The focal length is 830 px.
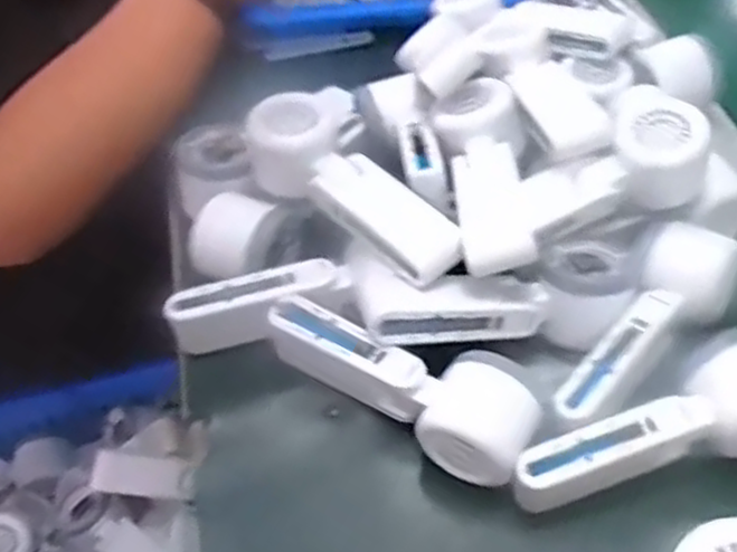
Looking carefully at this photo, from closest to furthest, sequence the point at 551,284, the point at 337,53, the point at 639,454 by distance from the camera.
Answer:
the point at 639,454 → the point at 551,284 → the point at 337,53

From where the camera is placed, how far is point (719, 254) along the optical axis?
0.489m

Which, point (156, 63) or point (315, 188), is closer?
point (315, 188)

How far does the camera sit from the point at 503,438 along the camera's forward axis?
0.445m

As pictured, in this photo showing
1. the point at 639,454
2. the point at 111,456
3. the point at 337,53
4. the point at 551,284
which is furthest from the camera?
the point at 111,456

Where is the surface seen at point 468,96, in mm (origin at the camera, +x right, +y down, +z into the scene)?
(66, -119, 548)

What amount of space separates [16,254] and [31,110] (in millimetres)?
121

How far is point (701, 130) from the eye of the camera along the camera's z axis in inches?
19.14

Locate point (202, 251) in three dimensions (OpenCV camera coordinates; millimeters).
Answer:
(-102, -15, 528)

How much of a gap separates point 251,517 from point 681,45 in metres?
0.468

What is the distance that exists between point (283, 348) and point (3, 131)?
0.246m

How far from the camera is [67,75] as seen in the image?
0.608 metres

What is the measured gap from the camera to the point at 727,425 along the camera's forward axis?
430mm

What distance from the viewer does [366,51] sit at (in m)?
0.719

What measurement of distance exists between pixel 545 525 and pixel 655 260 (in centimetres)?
17.0

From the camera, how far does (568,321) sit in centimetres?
48.9

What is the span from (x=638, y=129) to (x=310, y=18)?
33.0cm

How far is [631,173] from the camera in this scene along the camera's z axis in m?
0.488

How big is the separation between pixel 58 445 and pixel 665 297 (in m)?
0.686

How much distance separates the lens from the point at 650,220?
0.513 metres

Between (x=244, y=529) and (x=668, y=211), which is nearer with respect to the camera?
(x=244, y=529)

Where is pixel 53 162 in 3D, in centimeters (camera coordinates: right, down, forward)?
(-22.4, -8.1, 61.2)

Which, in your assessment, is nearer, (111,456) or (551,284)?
(551,284)
